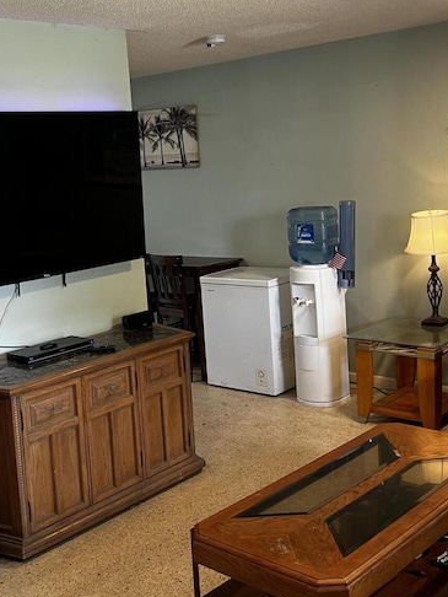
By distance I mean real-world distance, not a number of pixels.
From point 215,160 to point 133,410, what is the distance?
2.92 m

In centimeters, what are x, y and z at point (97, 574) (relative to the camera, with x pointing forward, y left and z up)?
(327, 52, -112)

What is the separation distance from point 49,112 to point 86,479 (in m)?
1.74

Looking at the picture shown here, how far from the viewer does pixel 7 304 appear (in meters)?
3.83

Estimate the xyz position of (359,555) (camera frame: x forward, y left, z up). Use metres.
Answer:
(2.51, -0.41, -0.78)

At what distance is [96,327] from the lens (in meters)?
4.30

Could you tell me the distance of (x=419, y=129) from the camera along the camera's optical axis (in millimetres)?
5224

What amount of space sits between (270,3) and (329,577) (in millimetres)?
2711

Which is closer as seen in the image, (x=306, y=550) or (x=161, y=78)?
(x=306, y=550)

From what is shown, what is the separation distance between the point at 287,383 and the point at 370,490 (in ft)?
8.61

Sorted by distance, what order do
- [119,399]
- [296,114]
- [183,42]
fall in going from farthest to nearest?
[296,114] → [183,42] → [119,399]

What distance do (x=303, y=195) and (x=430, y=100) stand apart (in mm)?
1129

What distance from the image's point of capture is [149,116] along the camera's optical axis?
6.63 metres

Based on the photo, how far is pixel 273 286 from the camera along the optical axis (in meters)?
5.37

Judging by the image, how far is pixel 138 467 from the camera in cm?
393

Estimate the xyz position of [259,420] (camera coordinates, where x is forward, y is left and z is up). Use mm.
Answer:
(5052, -216, -757)

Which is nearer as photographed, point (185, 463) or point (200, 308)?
point (185, 463)

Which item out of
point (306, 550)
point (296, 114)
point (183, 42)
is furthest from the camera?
point (296, 114)

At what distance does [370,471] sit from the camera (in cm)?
318

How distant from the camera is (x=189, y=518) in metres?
3.74

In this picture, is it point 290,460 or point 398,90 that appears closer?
point 290,460

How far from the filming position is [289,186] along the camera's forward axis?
591 centimetres

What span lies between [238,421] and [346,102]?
226 cm
